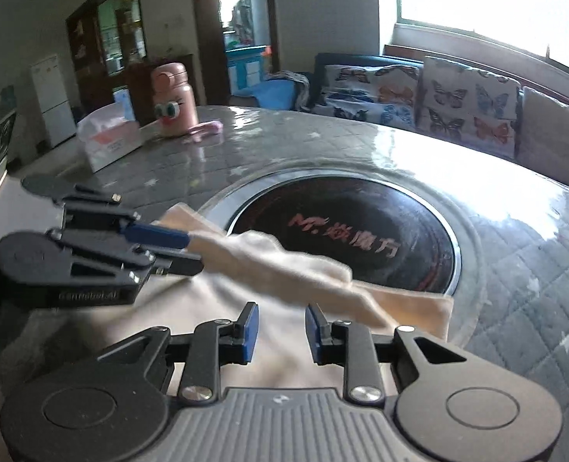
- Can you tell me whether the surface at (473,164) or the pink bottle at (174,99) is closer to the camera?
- The surface at (473,164)
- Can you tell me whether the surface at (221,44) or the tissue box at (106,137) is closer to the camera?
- The tissue box at (106,137)
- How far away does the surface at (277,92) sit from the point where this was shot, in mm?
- Approx. 1485 mm
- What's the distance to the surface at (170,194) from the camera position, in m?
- Approx. 0.358 m
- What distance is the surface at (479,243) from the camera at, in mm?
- Approx. 253 mm
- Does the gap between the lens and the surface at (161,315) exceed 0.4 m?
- No
